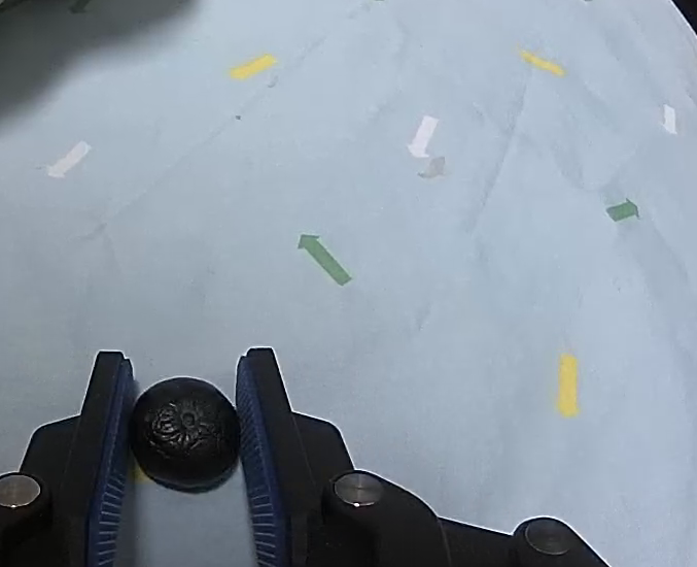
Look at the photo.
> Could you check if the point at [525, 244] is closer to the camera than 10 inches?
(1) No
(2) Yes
(2)
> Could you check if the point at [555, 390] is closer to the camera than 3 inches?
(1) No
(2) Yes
(1)
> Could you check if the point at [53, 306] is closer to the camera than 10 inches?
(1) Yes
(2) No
(1)
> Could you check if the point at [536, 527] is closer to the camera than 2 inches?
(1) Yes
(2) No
(2)
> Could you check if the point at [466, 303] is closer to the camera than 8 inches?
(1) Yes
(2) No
(1)
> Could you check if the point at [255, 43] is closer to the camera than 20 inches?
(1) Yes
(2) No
(1)
